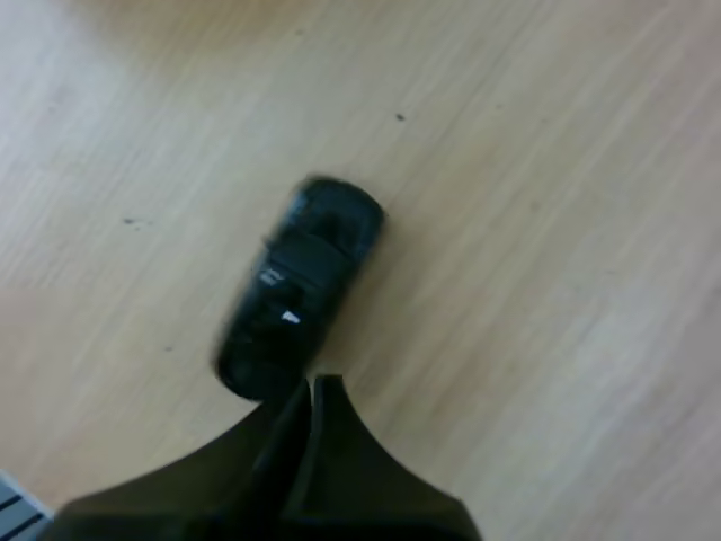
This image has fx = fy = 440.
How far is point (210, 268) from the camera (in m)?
0.141
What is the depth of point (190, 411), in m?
0.143
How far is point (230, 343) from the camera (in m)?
0.127
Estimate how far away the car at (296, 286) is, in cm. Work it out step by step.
Actual size ≈ 6.9 cm
Opposite edges: (238, 393), (353, 185)
Size in the image = sqrt((353 - 238)^2 + (393 - 185)^2) = 238 px
Depth = focal length * actual size / size in the image = 440 * 6.9 / 238 = 12.8 cm
